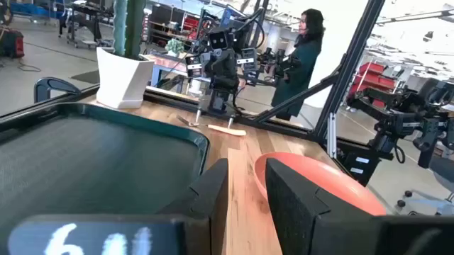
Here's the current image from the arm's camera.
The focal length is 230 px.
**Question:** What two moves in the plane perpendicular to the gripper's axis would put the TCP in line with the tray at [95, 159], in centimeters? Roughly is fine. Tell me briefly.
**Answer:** It's 24 centimeters to the left and 13 centimeters down.

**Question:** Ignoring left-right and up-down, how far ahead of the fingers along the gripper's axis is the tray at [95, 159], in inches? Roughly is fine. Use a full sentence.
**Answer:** The approach-axis offset between the TCP and the tray at [95, 159] is 10 inches.

